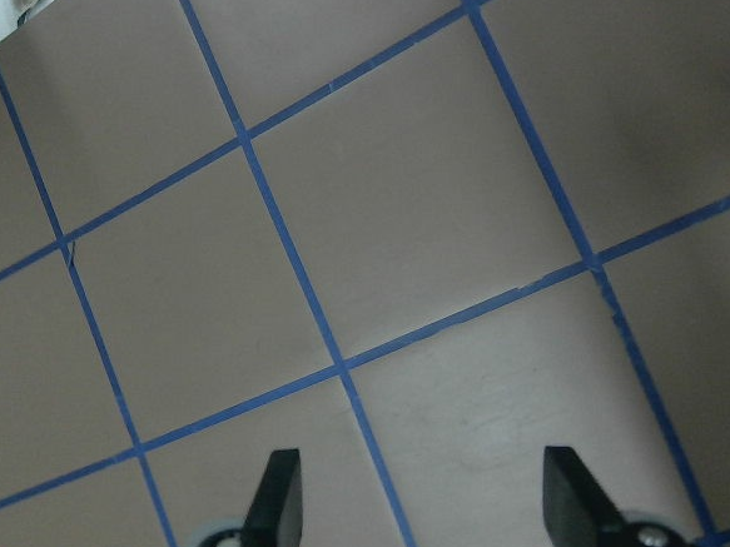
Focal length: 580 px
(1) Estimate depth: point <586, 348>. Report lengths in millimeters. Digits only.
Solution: 480
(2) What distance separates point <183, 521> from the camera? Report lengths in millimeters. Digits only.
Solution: 596
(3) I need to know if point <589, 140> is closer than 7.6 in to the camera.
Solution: no
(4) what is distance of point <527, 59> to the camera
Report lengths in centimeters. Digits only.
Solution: 48.4
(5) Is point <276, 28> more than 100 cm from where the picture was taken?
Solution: no
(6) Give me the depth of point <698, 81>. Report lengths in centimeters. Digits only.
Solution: 44.8
